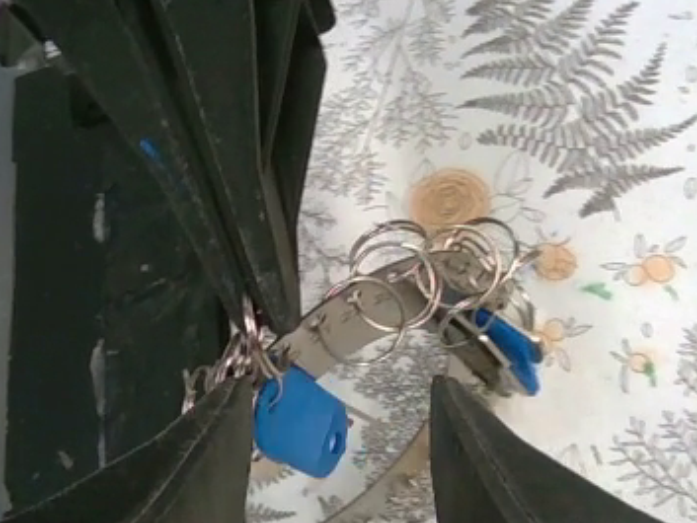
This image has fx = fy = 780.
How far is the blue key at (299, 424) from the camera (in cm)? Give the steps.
True size ≈ 2.1 cm
Edge pixels: (280, 463), (319, 385)
Apparent size = √((319 − 280)² + (463 − 385)²) = 87 px
Depth = focal length × true size / apparent size = 780 × 2.1 / 87 = 18.8 cm
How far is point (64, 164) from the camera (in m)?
0.446
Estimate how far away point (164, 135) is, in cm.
15.8
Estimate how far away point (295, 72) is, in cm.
20.1
